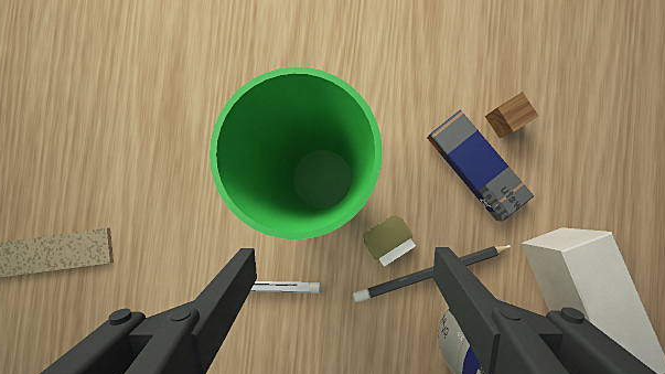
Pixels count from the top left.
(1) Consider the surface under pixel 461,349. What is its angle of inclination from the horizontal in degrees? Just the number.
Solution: 90
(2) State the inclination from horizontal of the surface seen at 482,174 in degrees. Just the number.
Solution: 0
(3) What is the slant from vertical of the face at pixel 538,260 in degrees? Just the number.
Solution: 0
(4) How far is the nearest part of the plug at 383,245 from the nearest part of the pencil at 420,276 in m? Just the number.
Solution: 0.012
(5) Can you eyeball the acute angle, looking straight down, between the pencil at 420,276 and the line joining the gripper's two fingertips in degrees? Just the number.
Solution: 19
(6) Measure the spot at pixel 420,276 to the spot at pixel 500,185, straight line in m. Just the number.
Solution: 0.089
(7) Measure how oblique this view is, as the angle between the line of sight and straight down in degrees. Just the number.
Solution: 6
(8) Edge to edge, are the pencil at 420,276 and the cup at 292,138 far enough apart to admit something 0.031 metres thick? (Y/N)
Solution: Y
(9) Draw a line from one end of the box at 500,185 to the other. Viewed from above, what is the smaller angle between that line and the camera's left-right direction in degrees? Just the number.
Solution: 51
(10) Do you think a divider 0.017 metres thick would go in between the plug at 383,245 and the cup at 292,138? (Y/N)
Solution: Y
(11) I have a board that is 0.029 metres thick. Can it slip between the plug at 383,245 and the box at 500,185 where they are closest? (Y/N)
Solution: Y
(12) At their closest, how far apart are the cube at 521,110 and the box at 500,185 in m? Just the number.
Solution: 0.014
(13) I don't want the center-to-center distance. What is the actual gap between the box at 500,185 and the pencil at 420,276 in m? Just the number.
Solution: 0.019
